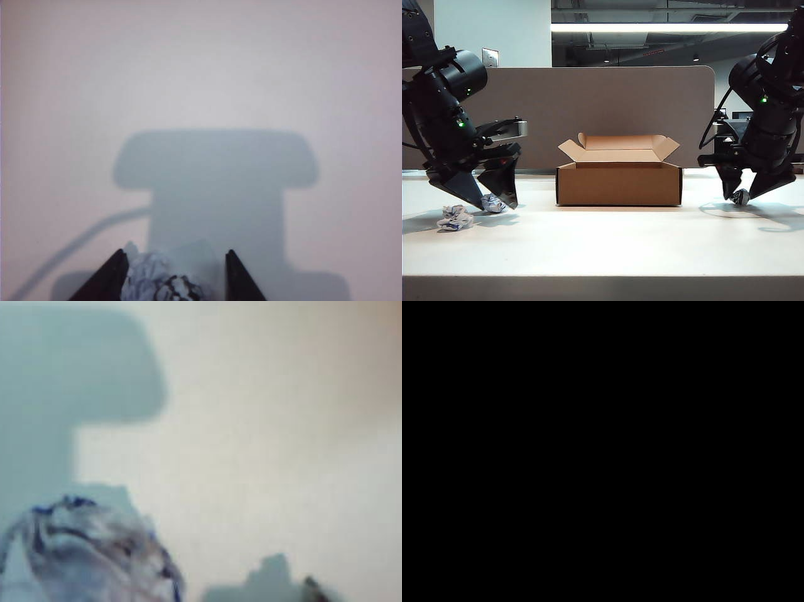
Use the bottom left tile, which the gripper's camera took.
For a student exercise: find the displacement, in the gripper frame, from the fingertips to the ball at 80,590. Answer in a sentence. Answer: The move is 0.8 centimetres to the left, 0.7 centimetres up and 0.4 centimetres back.
